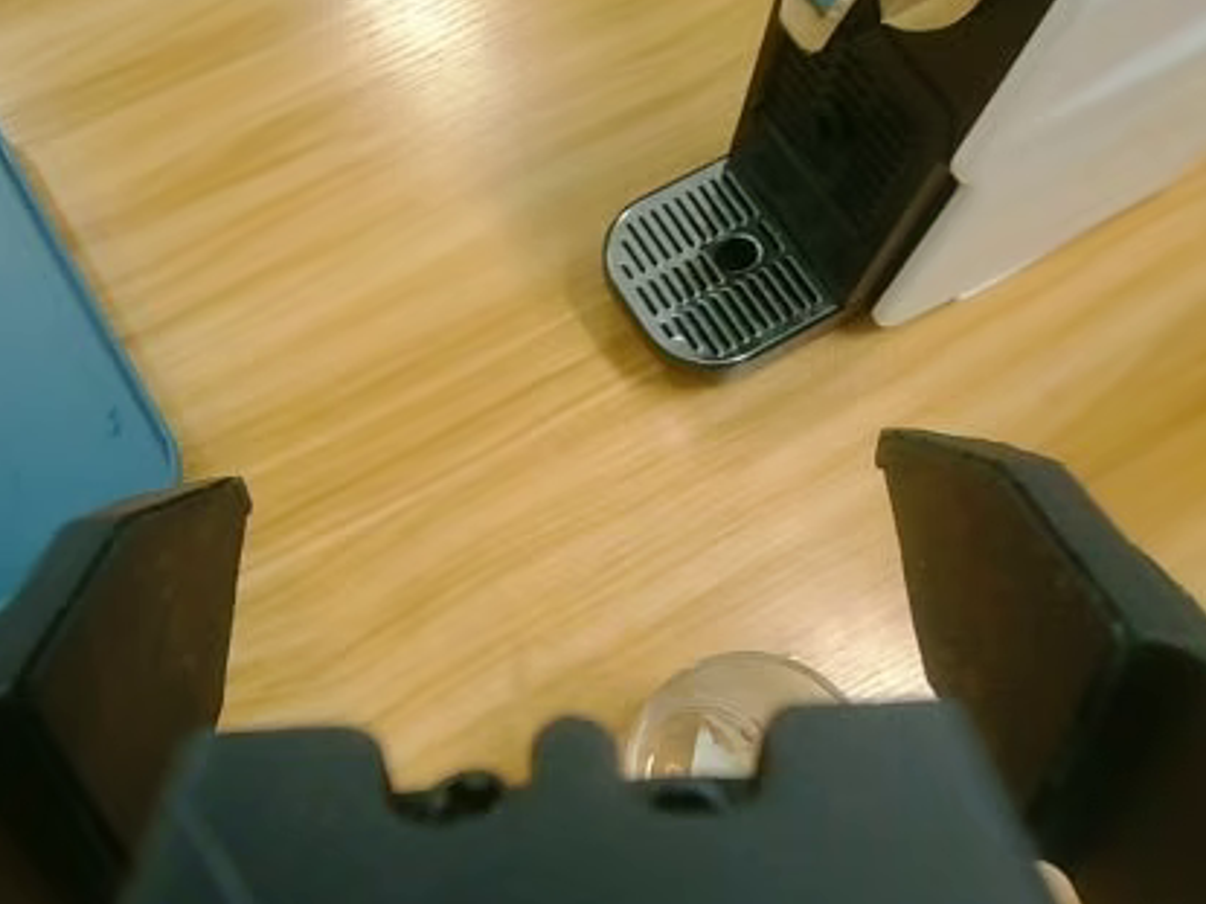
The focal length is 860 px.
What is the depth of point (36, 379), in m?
0.352
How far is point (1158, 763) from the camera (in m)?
0.076
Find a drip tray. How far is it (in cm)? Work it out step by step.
Location: (710, 277)
Opposite edges: (652, 196), (767, 350)
Apparent size = sqrt((767 - 652)^2 + (350 - 196)^2) = 192 px
Physical size ≈ 8.1 cm
Depth = focal length * physical size / apparent size = 860 * 8.1 / 192 = 36.3 cm
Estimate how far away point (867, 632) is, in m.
0.338
